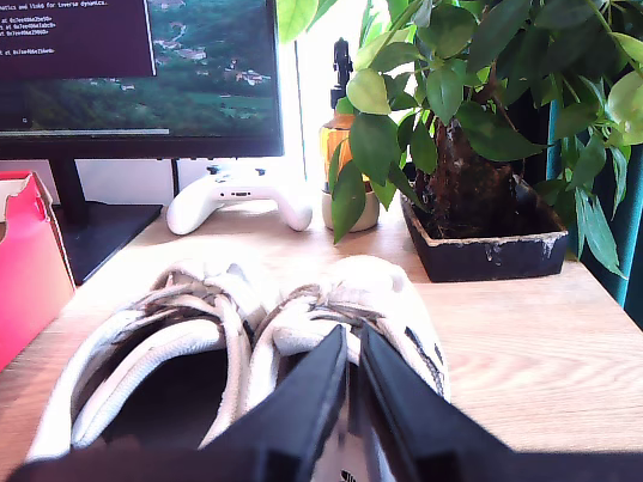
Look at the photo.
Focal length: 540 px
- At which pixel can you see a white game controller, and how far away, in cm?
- (x=235, y=194), 60.8 centimeters
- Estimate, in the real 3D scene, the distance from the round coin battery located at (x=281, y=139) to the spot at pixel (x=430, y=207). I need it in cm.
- There isn't a round coin battery in this view.
